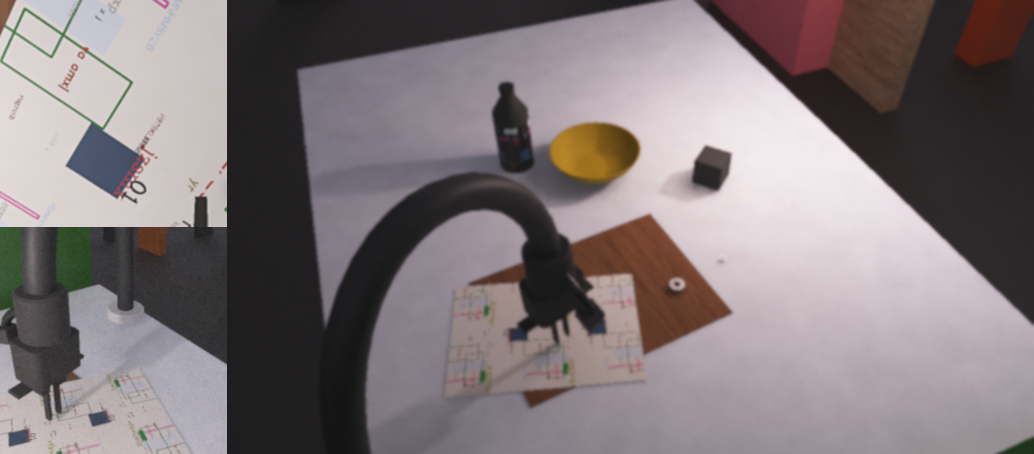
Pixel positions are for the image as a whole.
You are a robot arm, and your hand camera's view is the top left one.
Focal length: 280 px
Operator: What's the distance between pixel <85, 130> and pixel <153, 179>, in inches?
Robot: Best guess: 1.6 inches.
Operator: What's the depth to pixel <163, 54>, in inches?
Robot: It's roughly 4.7 inches from the lens.
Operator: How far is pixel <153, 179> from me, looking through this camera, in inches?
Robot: Close to 5.3 inches.
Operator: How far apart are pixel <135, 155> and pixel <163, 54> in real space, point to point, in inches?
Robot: I get 1.9 inches.
